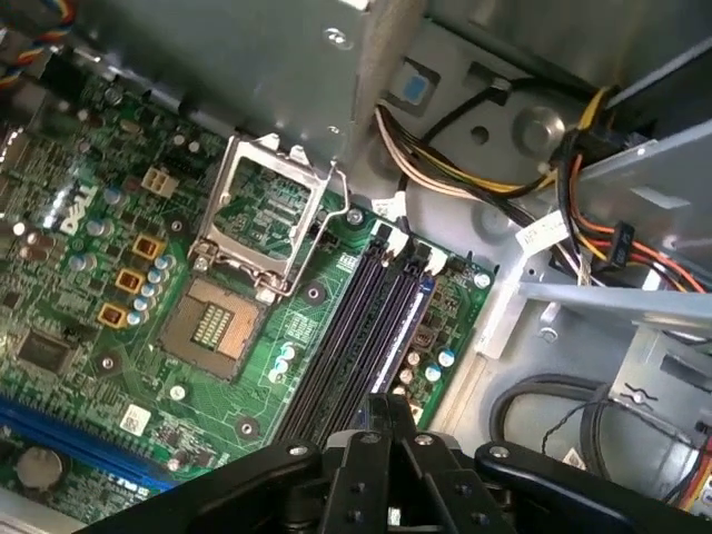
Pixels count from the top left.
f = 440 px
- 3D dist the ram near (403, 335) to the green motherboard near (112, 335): 14.3cm
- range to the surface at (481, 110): 23.5cm
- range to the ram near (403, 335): 21.4cm
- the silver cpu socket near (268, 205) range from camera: 21.9cm
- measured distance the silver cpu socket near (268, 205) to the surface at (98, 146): 8.8cm
